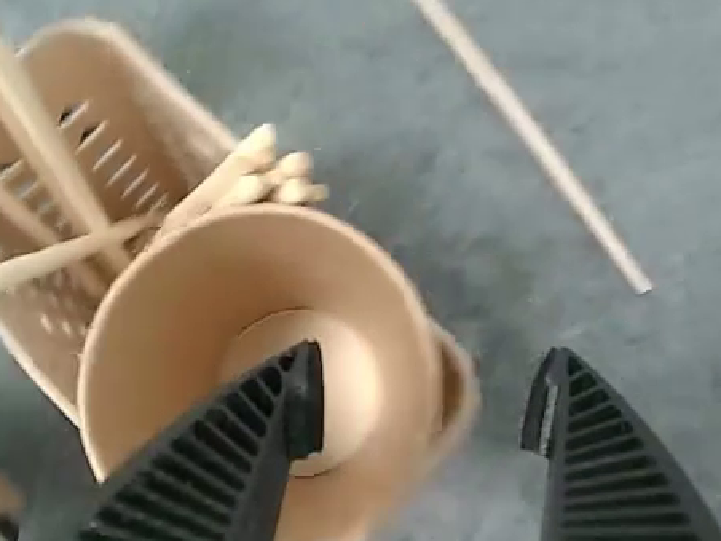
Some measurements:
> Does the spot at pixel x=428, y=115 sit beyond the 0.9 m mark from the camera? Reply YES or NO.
NO
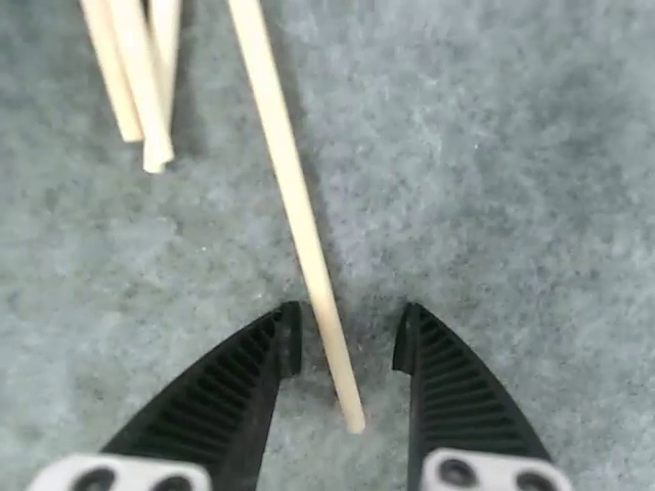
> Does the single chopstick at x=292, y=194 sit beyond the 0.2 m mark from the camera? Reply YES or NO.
NO
